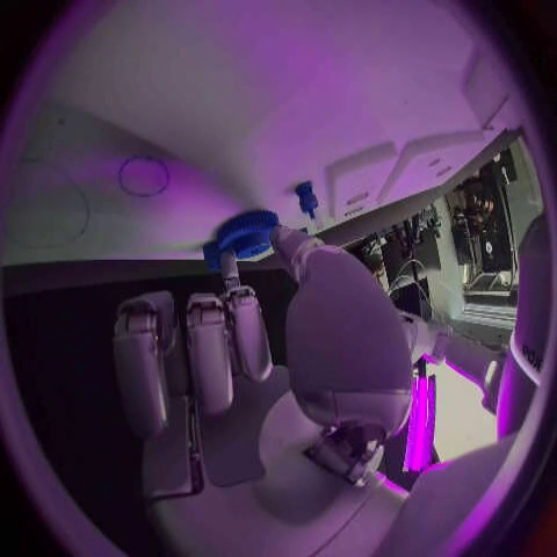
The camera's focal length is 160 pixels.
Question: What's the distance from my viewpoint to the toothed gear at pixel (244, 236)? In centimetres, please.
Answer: 13.5 cm

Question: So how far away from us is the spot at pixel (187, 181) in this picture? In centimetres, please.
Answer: 6.6 cm

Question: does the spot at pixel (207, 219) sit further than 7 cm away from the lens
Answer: Yes

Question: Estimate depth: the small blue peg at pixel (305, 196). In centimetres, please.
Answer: 10.7 cm

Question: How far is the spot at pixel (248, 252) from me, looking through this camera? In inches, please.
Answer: 5.8 in

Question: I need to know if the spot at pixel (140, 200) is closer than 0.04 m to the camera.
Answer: No

